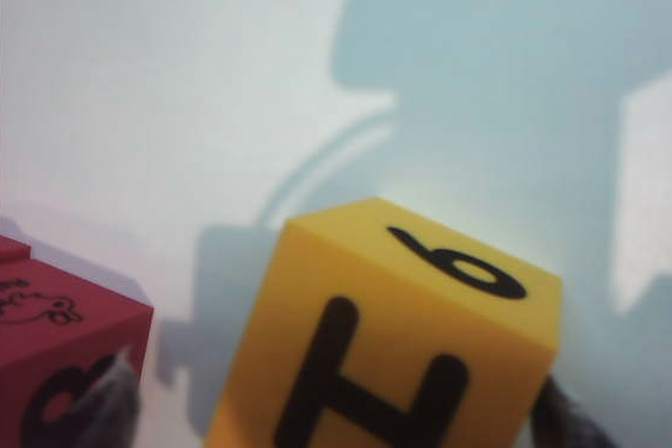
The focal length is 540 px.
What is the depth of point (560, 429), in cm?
8.2
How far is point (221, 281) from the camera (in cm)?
15.2
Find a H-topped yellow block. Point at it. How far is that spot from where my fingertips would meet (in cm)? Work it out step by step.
Where the fingertips would meet: pixel (331, 380), depth ~ 9.6 cm
H-topped yellow block: pixel (400, 338), depth ~ 8.3 cm
Forward = object depth - fingertip depth = 8.3 - 9.6 = -1.3 cm
Right of the fingertips ~ 1.2 cm
Down from the fingertips ~ -1.1 cm
Total distance = sqrt(forward**2 + right**2 + down**2) = sqrt((-1.3)**2 + 1.2**2 + (-1.1)**2) = 2.1 cm
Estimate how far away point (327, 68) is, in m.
0.14
